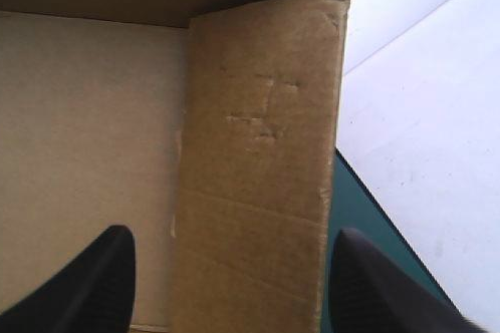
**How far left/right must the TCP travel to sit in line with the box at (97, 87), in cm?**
7.6 cm left

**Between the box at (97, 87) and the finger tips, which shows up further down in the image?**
the finger tips

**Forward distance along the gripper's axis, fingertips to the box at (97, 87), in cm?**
17.2 cm

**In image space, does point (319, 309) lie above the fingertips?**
no

